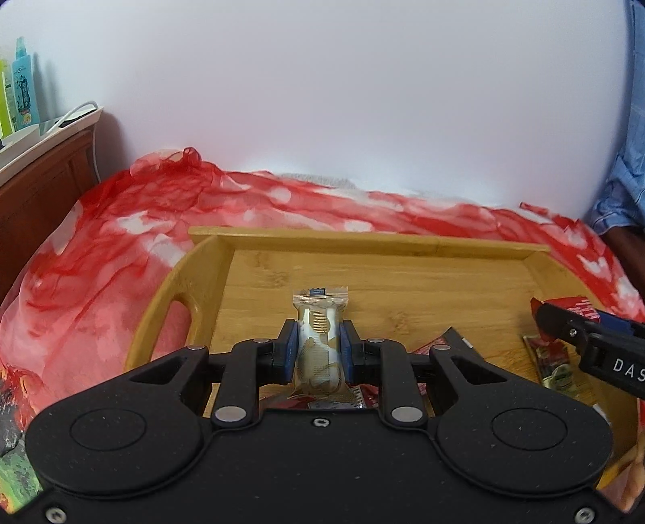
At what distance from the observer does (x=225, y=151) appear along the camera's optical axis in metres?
0.448

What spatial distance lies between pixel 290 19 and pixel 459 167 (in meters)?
0.343

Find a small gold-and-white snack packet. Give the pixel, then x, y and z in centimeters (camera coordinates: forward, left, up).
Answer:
(321, 342), at (13.9, 0.0, -4.2)

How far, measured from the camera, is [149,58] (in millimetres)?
339

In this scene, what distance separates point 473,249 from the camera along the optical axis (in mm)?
269

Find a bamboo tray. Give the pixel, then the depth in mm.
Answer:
(363, 242), 261 mm

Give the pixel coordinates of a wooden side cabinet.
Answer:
(44, 173)

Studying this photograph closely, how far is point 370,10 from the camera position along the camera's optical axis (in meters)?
0.300

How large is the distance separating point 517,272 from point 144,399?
319 millimetres

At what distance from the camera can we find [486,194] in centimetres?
46.5

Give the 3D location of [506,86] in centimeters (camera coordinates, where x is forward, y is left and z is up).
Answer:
(34.1, -28.5, 25.6)

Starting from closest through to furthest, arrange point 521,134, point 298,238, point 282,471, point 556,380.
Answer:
point 282,471
point 556,380
point 298,238
point 521,134

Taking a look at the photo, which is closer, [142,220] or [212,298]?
[212,298]

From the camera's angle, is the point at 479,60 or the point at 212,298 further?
the point at 479,60

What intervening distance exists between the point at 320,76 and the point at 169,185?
0.266m

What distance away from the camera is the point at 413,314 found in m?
0.215

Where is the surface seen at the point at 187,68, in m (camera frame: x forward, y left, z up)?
(0.357, 0.200, 0.279)

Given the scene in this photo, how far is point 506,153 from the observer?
412mm

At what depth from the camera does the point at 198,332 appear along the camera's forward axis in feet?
0.596

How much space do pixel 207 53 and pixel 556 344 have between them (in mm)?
531
